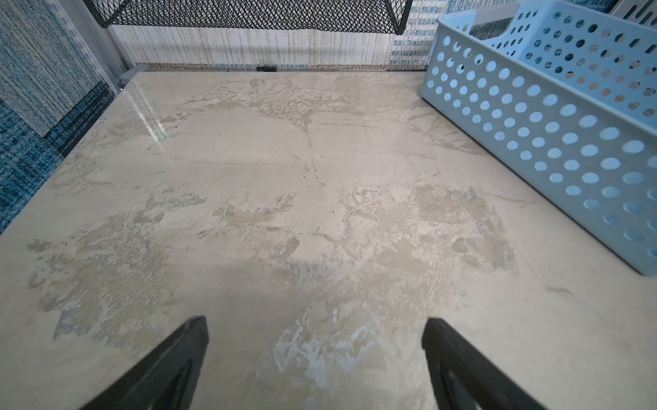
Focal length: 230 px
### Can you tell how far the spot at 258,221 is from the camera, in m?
Approximately 0.196 m.

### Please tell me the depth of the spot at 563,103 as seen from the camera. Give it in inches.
Approximately 7.3 in.

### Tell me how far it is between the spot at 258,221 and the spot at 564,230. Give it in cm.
Approximately 26.1 cm.

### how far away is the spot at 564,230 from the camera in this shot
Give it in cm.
Approximately 19.5 cm.

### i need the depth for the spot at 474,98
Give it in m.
Approximately 0.250 m.

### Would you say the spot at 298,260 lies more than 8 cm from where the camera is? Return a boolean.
True

